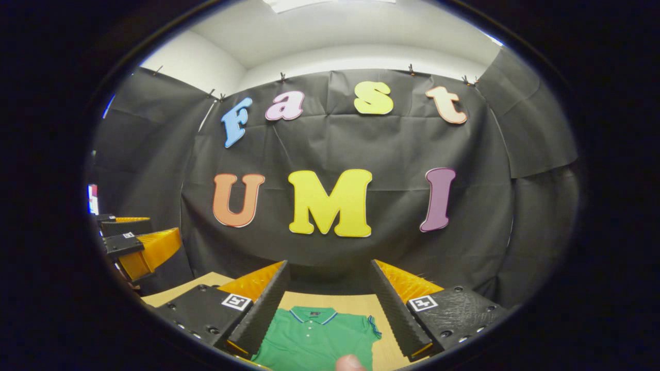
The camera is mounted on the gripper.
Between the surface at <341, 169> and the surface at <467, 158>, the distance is 660 millimeters.
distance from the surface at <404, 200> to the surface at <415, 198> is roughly 50 millimeters
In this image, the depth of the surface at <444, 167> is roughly 629 millimeters.
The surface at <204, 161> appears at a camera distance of 780 millimeters.
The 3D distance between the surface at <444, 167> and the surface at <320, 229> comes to 646 millimeters.
